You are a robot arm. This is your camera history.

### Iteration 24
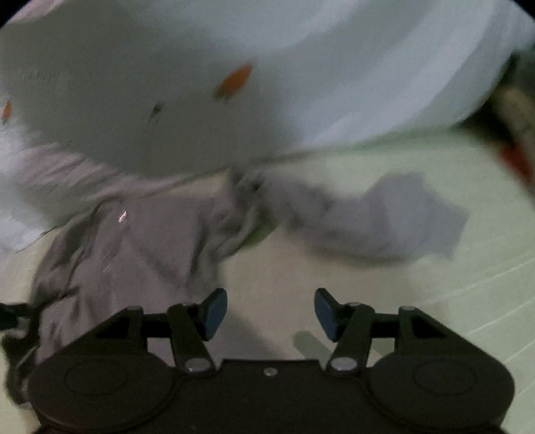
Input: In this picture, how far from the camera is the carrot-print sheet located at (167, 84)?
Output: about 10.1 in

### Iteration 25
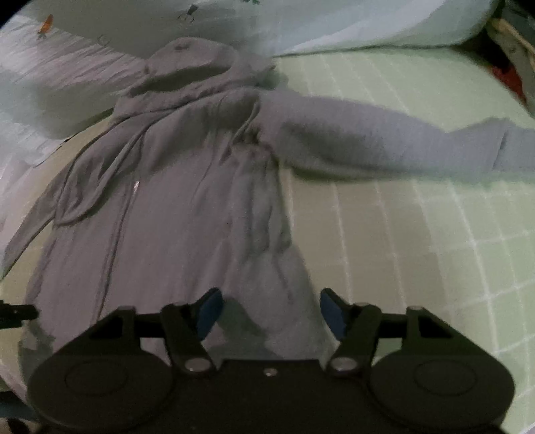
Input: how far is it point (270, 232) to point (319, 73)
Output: about 10.9 in
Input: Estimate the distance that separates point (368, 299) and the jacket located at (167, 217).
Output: about 7.1 in

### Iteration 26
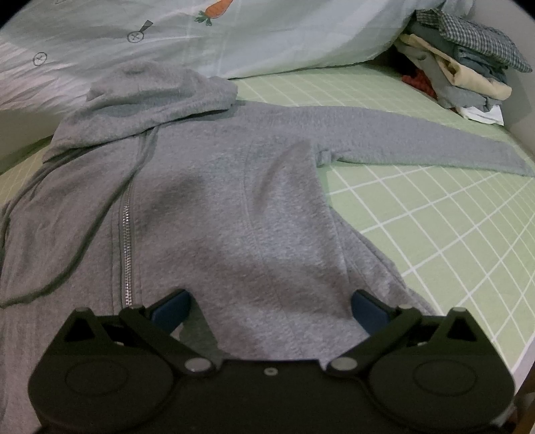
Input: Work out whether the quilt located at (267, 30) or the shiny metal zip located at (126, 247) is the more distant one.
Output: the quilt
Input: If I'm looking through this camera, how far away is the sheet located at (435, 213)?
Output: about 8.1 in
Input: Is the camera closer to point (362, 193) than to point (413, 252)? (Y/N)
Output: N
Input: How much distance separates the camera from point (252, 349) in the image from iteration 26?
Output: about 4.5 in

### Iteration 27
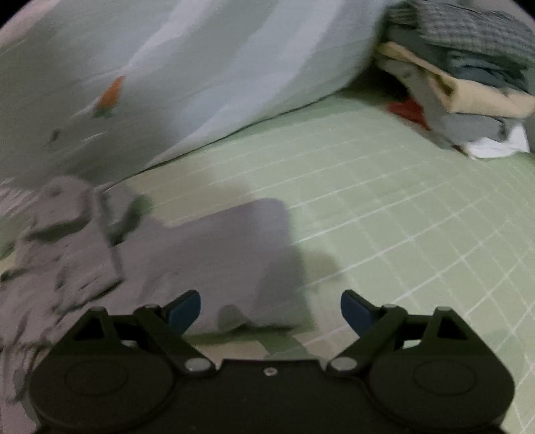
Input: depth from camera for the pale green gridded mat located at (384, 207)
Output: about 9.6 in
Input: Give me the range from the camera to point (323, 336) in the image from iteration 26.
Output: about 4.7 in

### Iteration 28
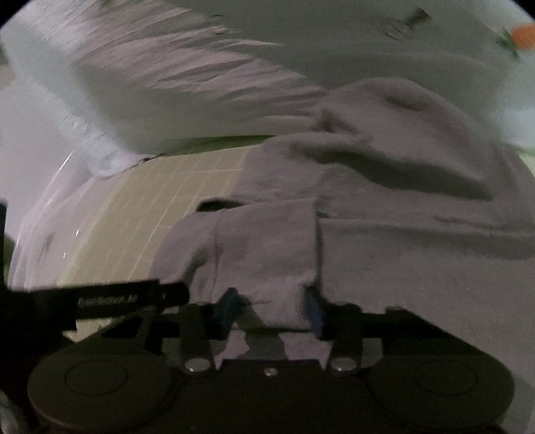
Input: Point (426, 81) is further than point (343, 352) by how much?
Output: about 4.8 in
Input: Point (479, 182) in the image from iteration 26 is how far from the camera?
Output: about 9.6 in
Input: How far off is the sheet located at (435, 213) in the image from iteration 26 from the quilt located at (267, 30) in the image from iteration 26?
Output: about 15.7 in
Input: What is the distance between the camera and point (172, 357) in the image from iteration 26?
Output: about 2.2 in
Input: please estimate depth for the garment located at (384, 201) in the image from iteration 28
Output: about 6.4 in
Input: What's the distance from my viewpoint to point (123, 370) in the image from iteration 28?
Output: about 1.8 in
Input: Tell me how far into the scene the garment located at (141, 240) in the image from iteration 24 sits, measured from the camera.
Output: about 11.7 in
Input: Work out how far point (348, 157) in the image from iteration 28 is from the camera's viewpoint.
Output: about 6.9 in
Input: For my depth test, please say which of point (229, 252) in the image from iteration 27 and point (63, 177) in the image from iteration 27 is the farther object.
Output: point (63, 177) in the image from iteration 27
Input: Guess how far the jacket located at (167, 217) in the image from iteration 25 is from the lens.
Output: about 8.4 in
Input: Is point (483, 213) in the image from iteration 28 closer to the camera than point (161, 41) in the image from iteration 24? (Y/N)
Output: Y
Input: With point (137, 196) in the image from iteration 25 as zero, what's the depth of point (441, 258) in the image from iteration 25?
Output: about -3.2 in
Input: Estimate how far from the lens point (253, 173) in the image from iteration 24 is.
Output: about 15.5 in
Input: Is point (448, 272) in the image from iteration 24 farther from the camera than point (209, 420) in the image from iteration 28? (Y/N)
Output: Y
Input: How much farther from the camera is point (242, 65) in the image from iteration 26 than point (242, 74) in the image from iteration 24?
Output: 4.6 in
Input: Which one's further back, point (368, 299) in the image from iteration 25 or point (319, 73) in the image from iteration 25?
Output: point (319, 73) in the image from iteration 25
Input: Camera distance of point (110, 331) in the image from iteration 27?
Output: about 2.5 in
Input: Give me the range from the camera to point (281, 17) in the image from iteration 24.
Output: about 8.1 in
